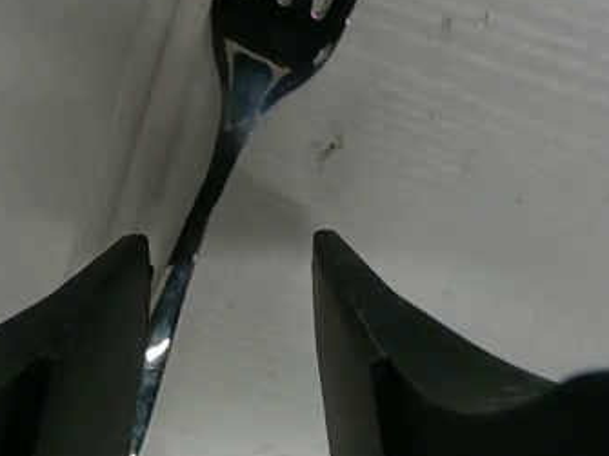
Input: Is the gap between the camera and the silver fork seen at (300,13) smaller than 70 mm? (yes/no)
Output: No.
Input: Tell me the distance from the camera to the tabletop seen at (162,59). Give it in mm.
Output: 141 mm.
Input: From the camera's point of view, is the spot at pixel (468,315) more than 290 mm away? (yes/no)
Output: No.
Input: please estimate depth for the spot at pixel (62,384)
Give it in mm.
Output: 82 mm.
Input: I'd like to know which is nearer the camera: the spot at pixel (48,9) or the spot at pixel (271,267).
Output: The spot at pixel (48,9).
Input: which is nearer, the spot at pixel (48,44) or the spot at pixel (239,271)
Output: The spot at pixel (48,44).
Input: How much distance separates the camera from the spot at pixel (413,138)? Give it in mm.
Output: 150 mm.
